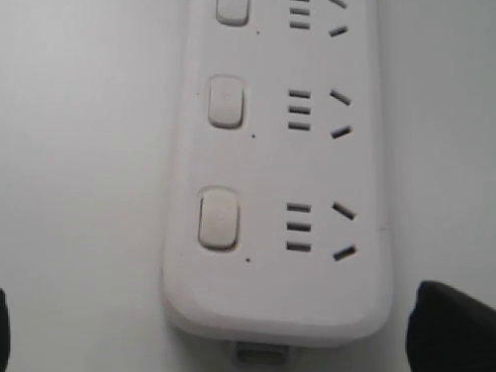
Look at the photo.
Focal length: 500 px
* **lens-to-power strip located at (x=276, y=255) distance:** 14.7 cm
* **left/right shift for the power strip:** 1.9 cm right
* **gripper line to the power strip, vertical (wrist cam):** 0.7 cm up
